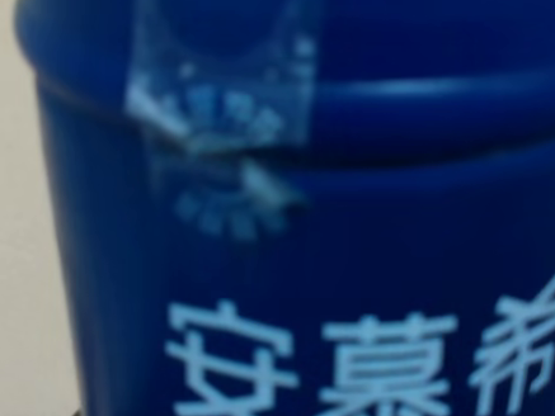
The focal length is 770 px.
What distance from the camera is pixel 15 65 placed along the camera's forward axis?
0.39 meters

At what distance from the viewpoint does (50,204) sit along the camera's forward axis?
37.2 cm

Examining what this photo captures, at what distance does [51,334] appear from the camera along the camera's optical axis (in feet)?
1.18

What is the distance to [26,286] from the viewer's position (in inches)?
14.43

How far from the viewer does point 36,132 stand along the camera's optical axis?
37.9cm

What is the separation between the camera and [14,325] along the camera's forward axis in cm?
36.4

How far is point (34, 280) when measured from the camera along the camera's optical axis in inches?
14.42

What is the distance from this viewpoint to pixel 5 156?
38.0cm

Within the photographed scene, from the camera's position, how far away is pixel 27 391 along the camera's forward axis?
35.8 centimetres

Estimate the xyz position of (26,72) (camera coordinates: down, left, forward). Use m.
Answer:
(-0.066, 0.123, 0.385)
